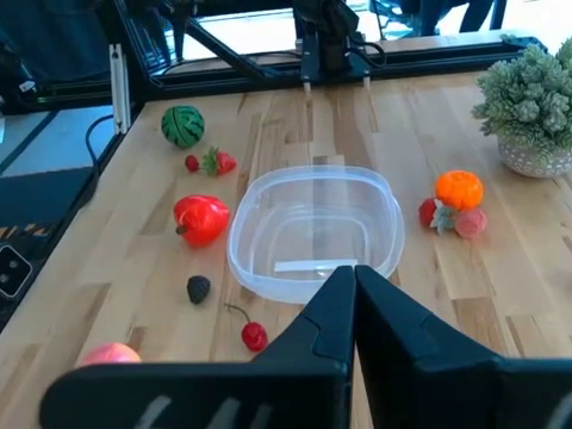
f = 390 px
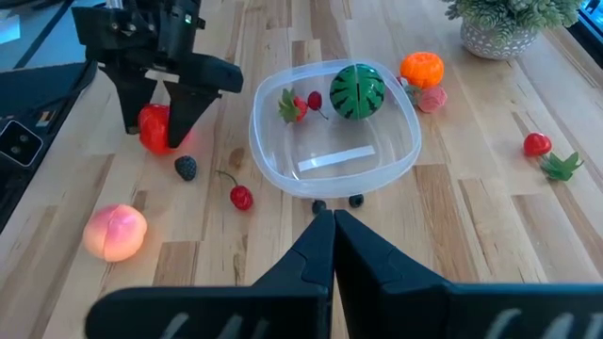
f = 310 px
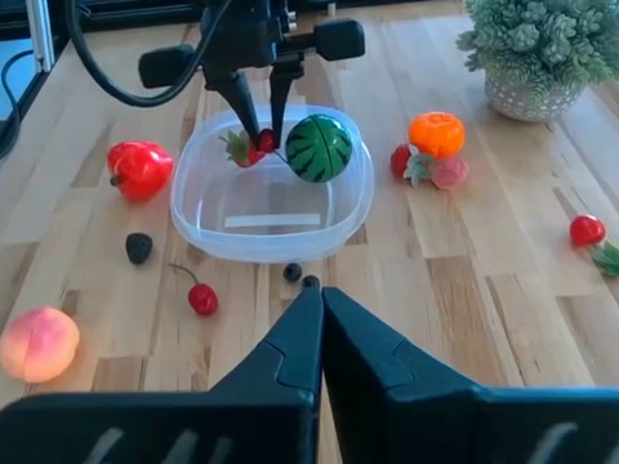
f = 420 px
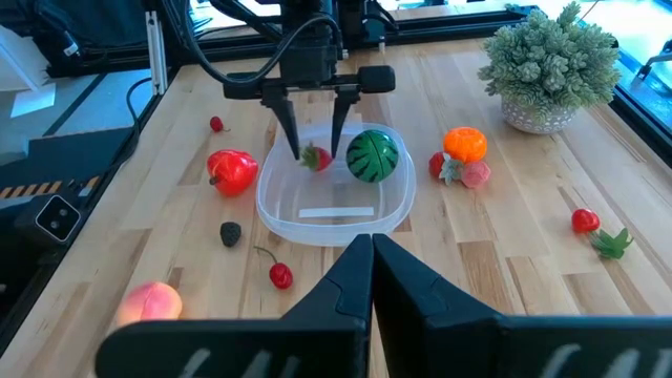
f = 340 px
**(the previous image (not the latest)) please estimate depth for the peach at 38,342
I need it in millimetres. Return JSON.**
{"result_mm": 282}

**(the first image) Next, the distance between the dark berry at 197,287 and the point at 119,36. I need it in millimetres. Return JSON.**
{"result_mm": 512}

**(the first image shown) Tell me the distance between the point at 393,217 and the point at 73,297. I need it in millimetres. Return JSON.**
{"result_mm": 356}

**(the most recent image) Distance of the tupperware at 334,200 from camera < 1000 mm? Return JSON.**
{"result": true}

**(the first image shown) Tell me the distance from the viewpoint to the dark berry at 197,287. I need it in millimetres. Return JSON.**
{"result_mm": 398}

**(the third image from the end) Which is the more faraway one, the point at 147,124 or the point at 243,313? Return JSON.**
{"result": "point at 147,124"}

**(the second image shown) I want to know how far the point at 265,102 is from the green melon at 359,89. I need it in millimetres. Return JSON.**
{"result_mm": 139}

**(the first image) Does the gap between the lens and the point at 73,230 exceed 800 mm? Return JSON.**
{"result": false}

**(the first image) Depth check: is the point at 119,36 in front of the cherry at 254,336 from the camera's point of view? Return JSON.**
{"result": false}

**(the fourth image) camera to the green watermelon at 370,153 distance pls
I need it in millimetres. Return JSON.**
{"result_mm": 381}

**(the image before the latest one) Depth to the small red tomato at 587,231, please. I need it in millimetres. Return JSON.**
{"result_mm": 358}

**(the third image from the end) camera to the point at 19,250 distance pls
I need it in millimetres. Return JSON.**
{"result_mm": 313}

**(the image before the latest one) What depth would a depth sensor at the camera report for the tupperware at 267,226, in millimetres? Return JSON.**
{"result_mm": 391}

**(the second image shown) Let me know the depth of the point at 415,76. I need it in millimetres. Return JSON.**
{"result_mm": 376}

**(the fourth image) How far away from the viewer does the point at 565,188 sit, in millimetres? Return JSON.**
{"result_mm": 406}

